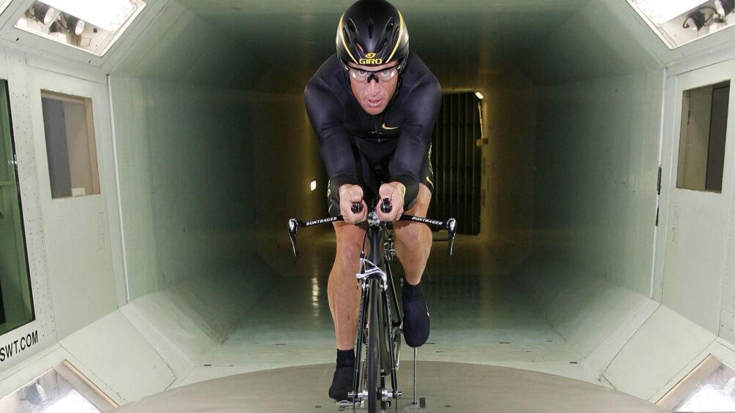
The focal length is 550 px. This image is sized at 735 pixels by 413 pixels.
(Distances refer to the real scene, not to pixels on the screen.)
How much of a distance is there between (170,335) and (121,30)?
222cm

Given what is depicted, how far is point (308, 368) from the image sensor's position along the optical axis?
3.01m

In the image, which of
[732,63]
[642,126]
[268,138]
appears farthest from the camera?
[268,138]

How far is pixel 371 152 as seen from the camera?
8.75 ft

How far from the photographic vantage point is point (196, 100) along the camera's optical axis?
5.55m

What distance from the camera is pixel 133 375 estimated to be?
362cm

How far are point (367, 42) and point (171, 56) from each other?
299cm

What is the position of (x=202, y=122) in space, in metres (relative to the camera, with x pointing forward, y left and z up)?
(5.76, 1.69, 0.86)

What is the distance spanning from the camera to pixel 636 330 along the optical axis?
12.7ft

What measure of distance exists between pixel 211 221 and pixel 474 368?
376 cm

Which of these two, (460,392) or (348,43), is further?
(460,392)

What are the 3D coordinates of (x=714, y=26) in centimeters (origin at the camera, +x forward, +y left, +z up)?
(312, -199, 103)

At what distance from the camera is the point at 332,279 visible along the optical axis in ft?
8.36

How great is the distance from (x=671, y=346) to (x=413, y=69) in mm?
2505

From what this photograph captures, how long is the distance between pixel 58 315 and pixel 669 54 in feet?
13.9

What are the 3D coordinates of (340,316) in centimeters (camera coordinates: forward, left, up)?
(253, 12, -51)

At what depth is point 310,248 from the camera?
9.48 m

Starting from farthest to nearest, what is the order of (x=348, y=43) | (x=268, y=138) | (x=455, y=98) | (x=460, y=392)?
1. (x=455, y=98)
2. (x=268, y=138)
3. (x=460, y=392)
4. (x=348, y=43)

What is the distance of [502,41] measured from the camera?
5.68 m

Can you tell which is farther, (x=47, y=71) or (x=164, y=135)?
(x=164, y=135)

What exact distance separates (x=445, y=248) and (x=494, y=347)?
4.88 metres

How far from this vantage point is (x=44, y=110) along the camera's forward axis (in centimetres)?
354

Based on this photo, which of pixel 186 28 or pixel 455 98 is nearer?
pixel 186 28
